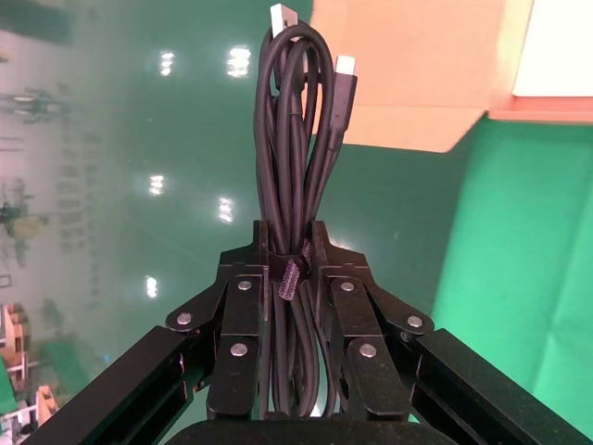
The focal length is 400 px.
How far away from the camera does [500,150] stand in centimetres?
42.2

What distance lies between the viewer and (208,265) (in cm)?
78.6

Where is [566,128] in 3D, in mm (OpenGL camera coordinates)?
(245, 86, -384)

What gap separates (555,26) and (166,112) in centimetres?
68.3

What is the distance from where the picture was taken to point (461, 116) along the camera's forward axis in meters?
0.428

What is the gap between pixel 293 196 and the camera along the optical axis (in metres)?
0.150

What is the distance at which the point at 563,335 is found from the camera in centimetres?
40.0

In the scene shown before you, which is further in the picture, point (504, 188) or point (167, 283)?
point (167, 283)

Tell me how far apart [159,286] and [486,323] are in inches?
28.74

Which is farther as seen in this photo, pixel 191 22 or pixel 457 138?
pixel 191 22

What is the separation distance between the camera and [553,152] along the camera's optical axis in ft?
1.288

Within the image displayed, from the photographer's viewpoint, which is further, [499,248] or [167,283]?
[167,283]

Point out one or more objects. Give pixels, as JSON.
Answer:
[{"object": "cable", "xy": [296, 138]}]

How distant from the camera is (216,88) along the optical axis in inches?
27.97

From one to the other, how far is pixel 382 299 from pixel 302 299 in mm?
44

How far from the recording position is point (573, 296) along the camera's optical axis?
39.3cm

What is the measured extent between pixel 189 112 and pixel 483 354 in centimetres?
63.6

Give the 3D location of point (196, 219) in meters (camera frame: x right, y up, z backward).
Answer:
(-0.199, 0.006, -0.790)
